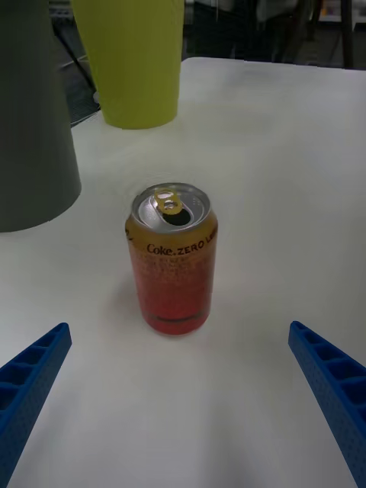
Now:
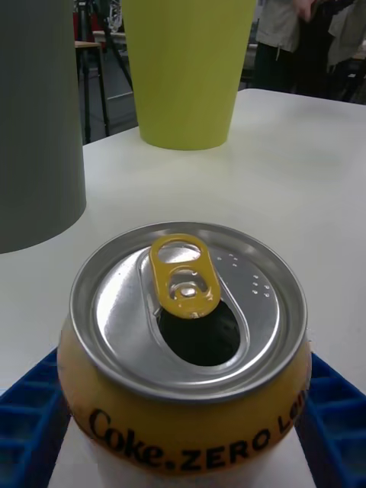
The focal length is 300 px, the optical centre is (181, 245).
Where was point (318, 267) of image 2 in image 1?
[249, 202]
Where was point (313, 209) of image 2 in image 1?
[247, 162]
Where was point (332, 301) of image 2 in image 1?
[258, 221]
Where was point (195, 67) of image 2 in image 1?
[143, 61]
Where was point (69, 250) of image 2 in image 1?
[80, 217]
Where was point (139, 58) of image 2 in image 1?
[96, 57]
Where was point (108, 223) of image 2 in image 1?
[102, 195]
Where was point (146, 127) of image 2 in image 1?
[110, 113]
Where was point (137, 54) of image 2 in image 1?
[94, 54]
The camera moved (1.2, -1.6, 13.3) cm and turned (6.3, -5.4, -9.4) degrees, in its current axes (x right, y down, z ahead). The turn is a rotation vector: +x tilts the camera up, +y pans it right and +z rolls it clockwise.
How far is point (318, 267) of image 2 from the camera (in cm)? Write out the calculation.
In image 1: (249, 202)
Lens distortion: small
Without the rotation = (249, 202) rotated by (-6.3, 5.4, 9.4) degrees = (282, 249)
Parallax in x = 282 - 318 = -36 px
Pixels from centre = 282 - 181 = 101 px
Depth = (focal length * move right - pixels from centre * move ahead) / parallax = (300 * 1.2 - 101 * 13.3) / (-36) = (360 - 1343.3) / (-36) = -983.3 / (-36) = 27.3 cm
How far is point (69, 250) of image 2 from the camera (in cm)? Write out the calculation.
In image 1: (80, 217)
Lens distortion: small
Without the rotation = (80, 217) rotated by (-6.3, 5.4, 9.4) degrees = (114, 237)
Parallax in x = 114 - 69 = 45 px
Pixels from centre = 114 - 181 = -67 px
Depth = (focal length * move right - pixels from centre * move ahead) / parallax = (300 * 1.2 - (-67) * 13.3) / 45 = (360 - (-891.1)) / 45 = 1251.1 / 45 = 27.8 cm
